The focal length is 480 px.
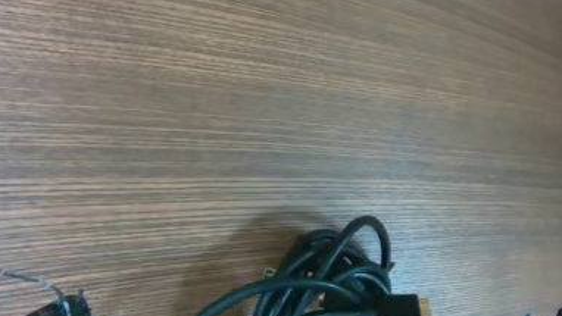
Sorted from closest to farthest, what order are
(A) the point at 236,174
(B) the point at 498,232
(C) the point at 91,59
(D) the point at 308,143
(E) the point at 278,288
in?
(E) the point at 278,288, (C) the point at 91,59, (A) the point at 236,174, (D) the point at 308,143, (B) the point at 498,232

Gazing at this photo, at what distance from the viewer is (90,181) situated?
22.5 centimetres

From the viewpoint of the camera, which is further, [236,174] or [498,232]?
[498,232]

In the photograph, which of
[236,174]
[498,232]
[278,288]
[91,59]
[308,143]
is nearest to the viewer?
[278,288]

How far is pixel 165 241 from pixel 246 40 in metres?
0.12

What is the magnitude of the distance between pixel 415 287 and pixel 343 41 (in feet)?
0.54

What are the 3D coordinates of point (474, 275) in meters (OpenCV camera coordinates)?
(0.137, 0.084, 0.326)

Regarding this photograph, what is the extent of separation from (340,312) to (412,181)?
119 millimetres

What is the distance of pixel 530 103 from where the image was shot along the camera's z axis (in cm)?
38.6

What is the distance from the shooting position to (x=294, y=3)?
291mm

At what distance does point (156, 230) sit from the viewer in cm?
23.4

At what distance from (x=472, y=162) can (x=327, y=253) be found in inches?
6.66

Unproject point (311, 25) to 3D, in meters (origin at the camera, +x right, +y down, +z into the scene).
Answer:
(0.019, -0.082, 0.294)

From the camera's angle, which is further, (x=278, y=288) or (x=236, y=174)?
(x=236, y=174)

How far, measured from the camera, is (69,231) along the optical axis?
0.22 metres

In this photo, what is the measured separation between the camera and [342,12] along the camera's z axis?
307 millimetres

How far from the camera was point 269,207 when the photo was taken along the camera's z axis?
26.3cm

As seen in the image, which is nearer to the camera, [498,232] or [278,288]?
[278,288]

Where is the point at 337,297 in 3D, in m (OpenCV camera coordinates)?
(0.028, 0.068, 0.230)

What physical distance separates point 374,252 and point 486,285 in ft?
0.34

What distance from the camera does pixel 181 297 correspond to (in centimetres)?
23.4

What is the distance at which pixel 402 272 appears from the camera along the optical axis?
29.7 centimetres

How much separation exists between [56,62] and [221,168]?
0.09 m
